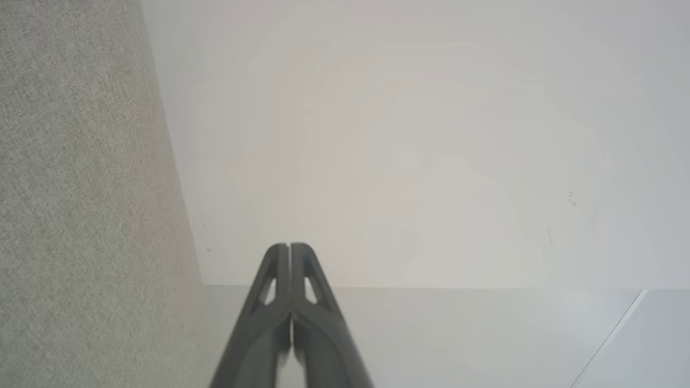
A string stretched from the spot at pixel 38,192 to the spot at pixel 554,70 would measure 21.8 in.
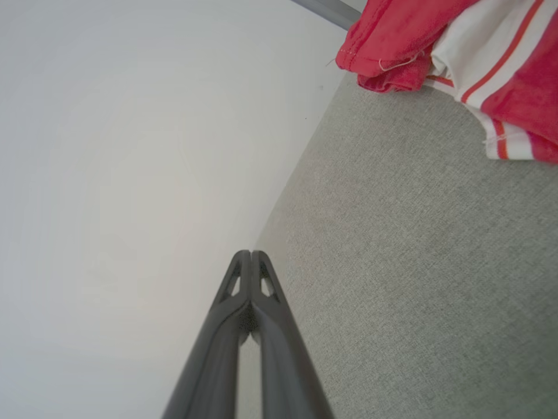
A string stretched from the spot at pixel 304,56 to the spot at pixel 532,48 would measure 17.5 in.
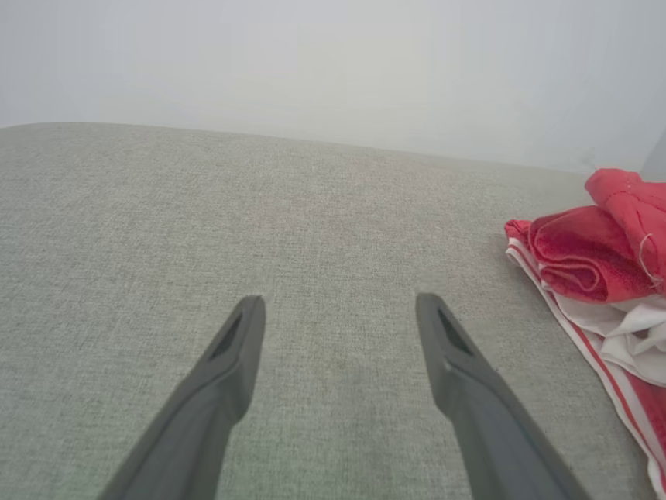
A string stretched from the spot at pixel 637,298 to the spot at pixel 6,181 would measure 16.6 in.
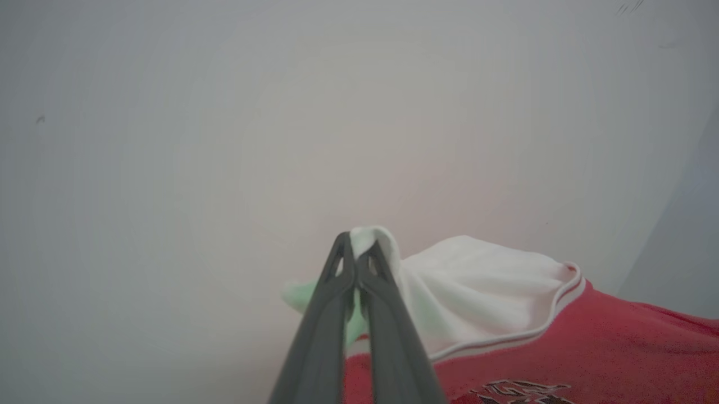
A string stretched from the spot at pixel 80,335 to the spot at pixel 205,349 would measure 5.2 in.
